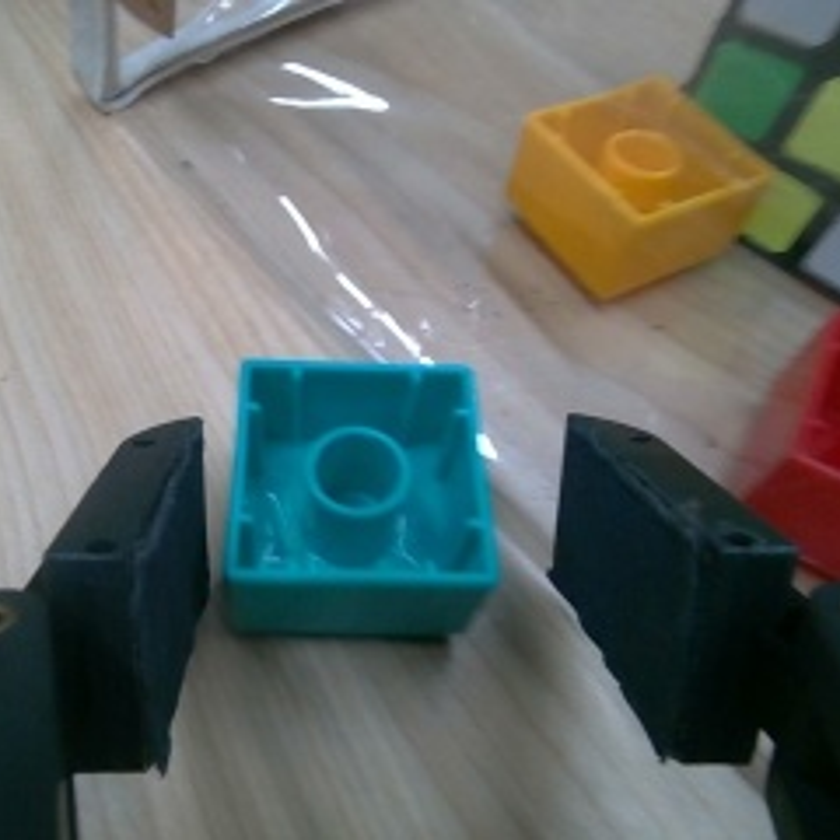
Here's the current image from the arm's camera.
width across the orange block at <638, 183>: 3.9 centimetres
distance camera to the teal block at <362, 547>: 8.9 centimetres
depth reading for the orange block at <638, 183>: 13.0 centimetres
